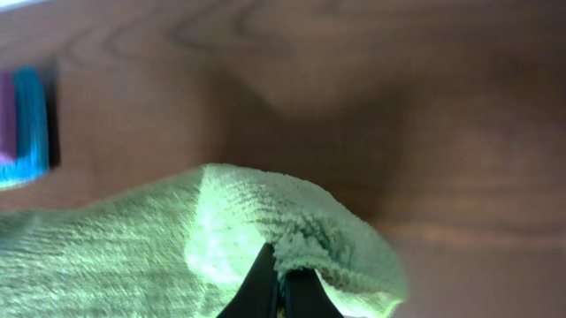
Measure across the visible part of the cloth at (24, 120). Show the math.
Real size ≈ 16.6 cm
Edges: (24, 68), (24, 182)
Size in the image = 182 − 68 = 114 px
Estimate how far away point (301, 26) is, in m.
0.316
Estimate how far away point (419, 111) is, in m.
0.268
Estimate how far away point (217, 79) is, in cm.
34.0
